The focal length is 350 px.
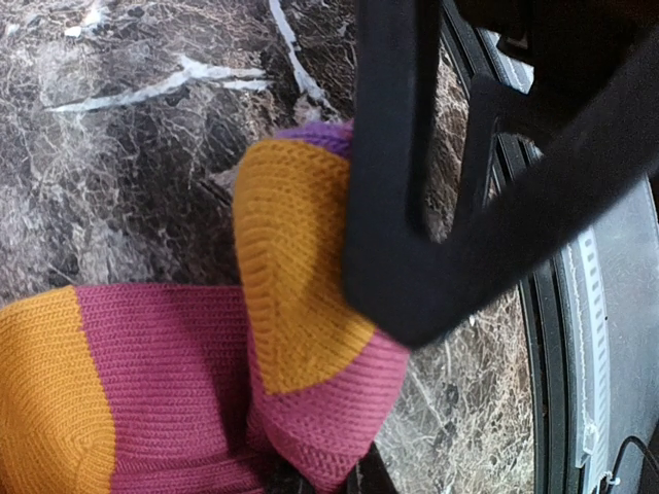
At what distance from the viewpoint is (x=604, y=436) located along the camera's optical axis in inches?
7.98

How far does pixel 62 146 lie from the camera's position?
0.255ft

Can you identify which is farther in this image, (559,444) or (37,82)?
(559,444)

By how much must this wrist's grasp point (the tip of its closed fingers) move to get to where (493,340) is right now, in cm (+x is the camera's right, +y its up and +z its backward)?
(7.6, 1.3, -5.1)

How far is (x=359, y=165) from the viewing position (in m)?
0.049

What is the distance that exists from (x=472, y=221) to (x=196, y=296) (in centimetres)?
6.9

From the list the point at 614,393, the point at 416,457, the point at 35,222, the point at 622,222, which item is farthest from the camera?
the point at 622,222

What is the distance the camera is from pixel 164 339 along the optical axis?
0.079 m

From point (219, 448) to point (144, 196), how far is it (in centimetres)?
7.1

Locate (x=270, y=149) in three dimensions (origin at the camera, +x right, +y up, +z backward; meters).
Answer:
(-0.008, 0.016, -0.056)

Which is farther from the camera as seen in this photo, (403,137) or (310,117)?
(310,117)

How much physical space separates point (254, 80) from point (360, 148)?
0.258 ft

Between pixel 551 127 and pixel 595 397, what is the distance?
0.725 feet

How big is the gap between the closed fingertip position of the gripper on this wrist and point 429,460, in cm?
5.7

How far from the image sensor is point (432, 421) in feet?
0.398

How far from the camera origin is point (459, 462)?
12.5 centimetres

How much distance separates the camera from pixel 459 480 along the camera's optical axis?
0.409 feet

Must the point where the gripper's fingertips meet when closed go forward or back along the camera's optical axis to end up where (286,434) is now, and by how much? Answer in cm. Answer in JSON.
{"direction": "back", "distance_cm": 2.8}

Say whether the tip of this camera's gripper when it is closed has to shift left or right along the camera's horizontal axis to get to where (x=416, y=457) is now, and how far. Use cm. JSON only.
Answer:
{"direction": "right", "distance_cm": 3.4}

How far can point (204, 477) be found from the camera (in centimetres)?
7.7

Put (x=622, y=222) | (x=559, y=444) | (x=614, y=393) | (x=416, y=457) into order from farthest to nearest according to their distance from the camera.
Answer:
(x=622, y=222), (x=614, y=393), (x=559, y=444), (x=416, y=457)

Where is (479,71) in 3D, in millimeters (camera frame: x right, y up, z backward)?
(92, 103, -175)

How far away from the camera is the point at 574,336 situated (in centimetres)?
18.0

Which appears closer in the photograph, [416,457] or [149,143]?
[149,143]

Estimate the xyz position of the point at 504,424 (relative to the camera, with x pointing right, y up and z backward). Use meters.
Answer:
(0.089, -0.086, -0.142)

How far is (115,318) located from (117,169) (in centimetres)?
4.1

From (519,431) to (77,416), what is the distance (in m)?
0.190
